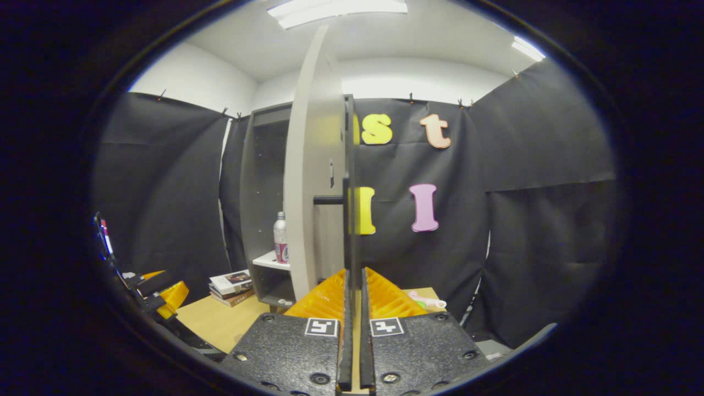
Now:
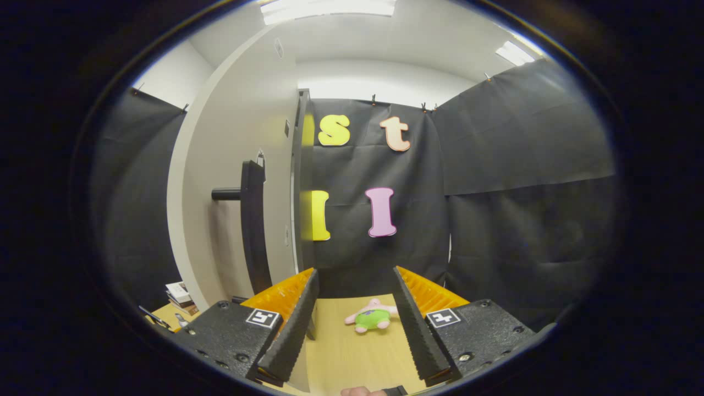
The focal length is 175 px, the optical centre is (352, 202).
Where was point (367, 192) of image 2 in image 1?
[411, 188]
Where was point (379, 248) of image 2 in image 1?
[422, 243]
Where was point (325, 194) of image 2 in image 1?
[372, 191]
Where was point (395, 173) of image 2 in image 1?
[437, 170]
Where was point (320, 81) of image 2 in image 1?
[357, 79]
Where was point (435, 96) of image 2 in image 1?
[471, 92]
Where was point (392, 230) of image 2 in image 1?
[435, 225]
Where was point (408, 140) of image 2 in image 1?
[448, 137]
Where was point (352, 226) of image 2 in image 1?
[396, 221]
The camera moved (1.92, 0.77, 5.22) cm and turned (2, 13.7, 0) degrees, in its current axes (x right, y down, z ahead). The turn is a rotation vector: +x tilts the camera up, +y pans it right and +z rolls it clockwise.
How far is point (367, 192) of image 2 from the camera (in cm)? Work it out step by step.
In image 1: (411, 188)
Lens distortion: small
With the camera's turn undone = (411, 188) rotated by (-2, -13.7, 0) degrees = (367, 195)
Parallax in y = 195 − 192 = 3 px, too small to triangulate
Estimated depth ≈ 93.6 cm
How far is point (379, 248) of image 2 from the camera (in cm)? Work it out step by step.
In image 1: (422, 243)
Lens distortion: too large to triangulate
Estimated depth ≈ 92.9 cm
